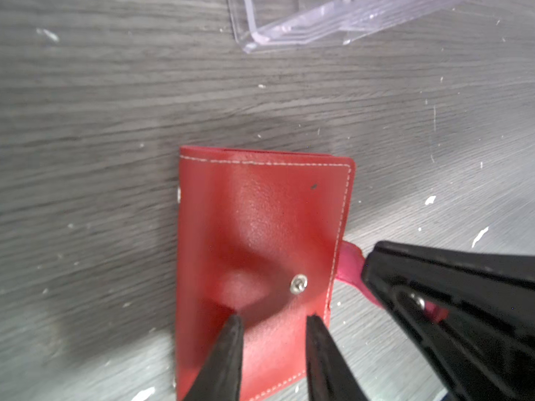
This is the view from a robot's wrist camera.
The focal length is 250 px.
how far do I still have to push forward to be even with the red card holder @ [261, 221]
It's 1.6cm.

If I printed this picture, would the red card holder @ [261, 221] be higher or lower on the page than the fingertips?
In the picture, the red card holder @ [261, 221] appears higher than the fingertips.

